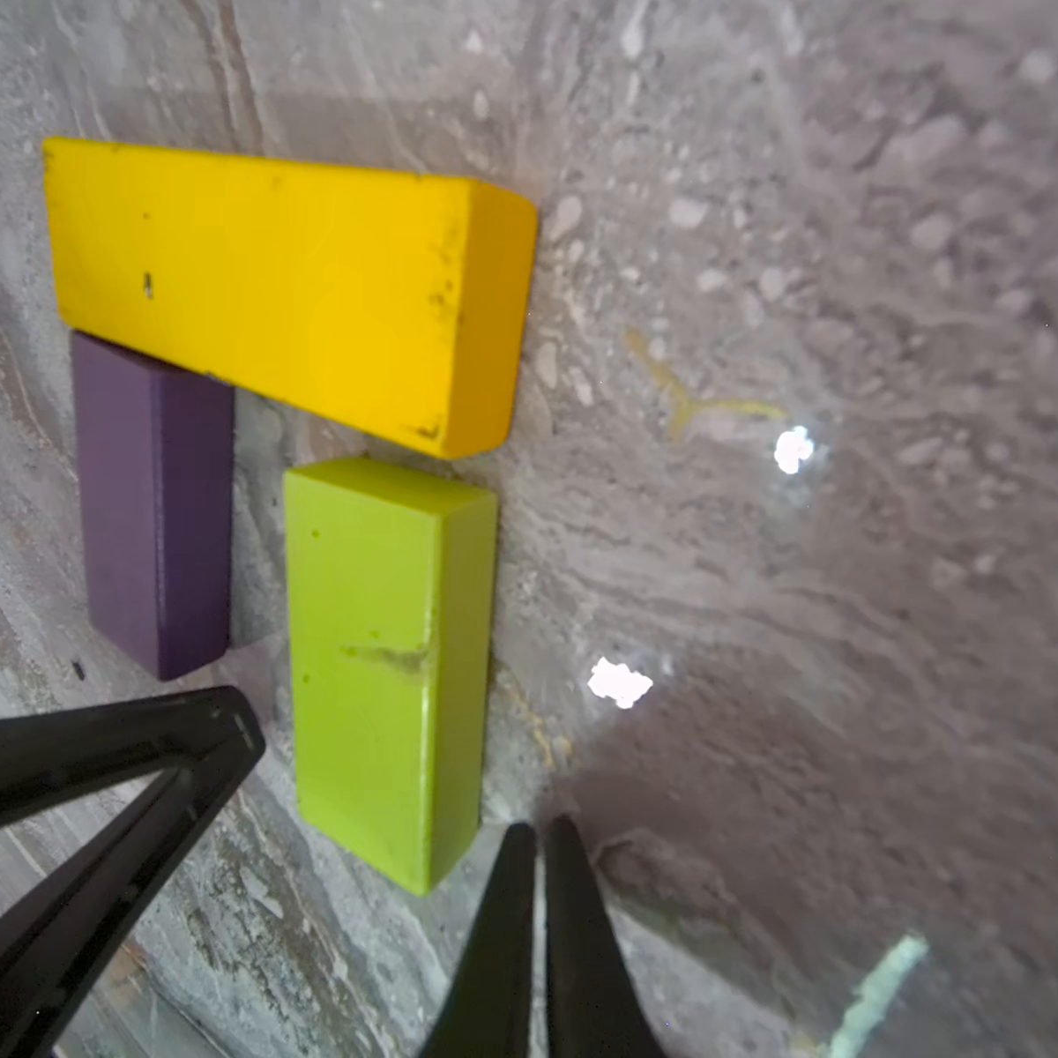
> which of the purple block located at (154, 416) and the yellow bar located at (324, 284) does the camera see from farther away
the purple block
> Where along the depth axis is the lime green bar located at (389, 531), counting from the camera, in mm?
~80 mm
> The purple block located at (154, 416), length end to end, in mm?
~60 mm
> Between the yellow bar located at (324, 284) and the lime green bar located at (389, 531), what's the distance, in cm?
~3.1 cm
